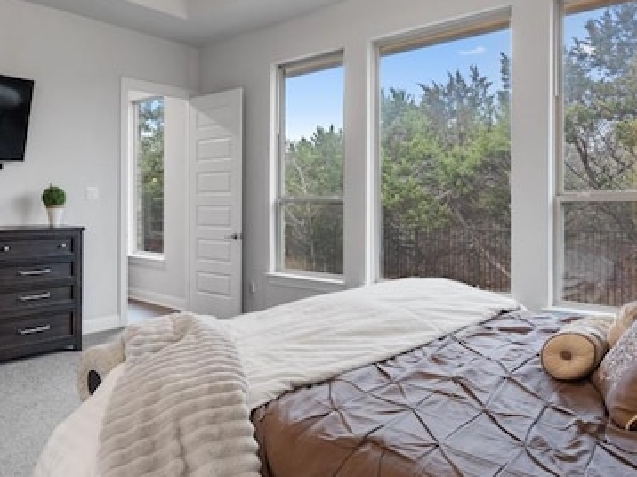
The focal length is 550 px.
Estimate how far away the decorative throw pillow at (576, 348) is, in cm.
155.1
